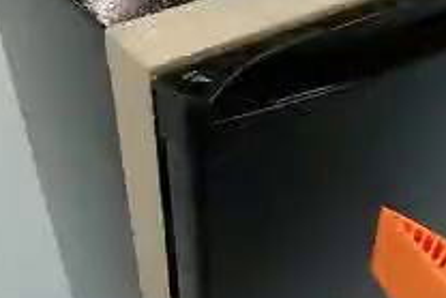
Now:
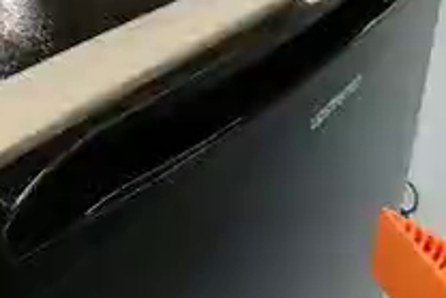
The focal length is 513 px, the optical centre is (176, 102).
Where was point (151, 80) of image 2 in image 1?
[332, 14]
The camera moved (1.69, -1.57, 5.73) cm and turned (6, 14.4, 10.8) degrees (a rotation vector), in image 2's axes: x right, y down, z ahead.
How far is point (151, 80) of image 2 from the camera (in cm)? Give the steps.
Same point in image 1: (332, 14)
Lens distortion: small
Without the rotation = (332, 14) rotated by (-6, -14.4, -10.8) degrees = (185, 56)
Shift in x = 185 - 151 = 34 px
Pixels from centre = 185 - 176 = 9 px
Depth = (focal length · move right - pixels from centre · move ahead) / shift = (513 · 1.69 - 9 · 5.73) / 34 = (866.97 - 51.57) / 34 = 815.4 / 34 = 24.0 cm
